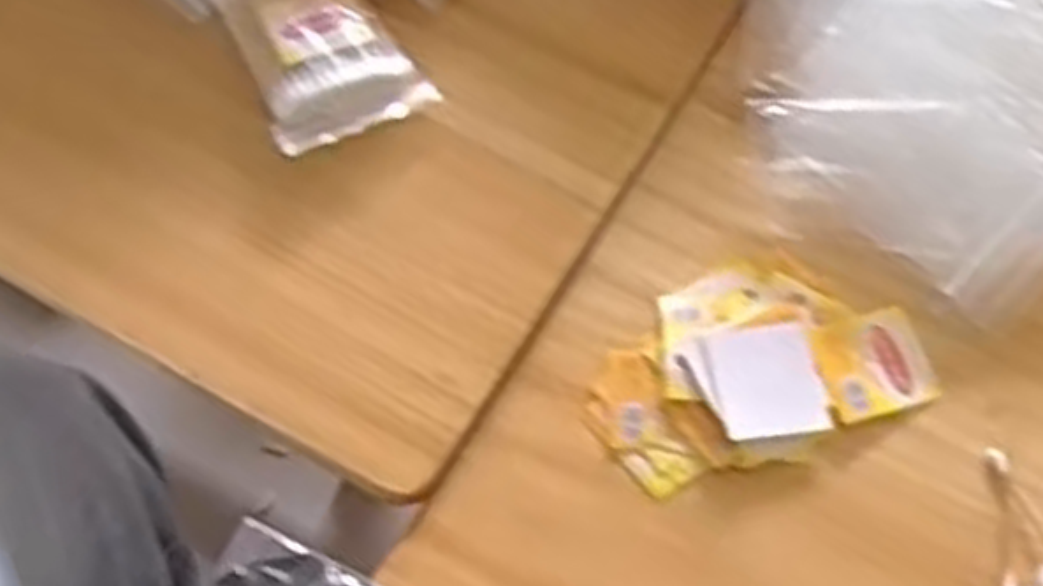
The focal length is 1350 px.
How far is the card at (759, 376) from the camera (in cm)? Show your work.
Opposite edges: (755, 325), (776, 439)
Physical size ~ 4.2 cm
Apparent size = sqrt((776 - 755)**2 + (439 - 325)**2) = 116 px
Depth = focal length * physical size / apparent size = 1350 * 4.2 / 116 = 48.9 cm
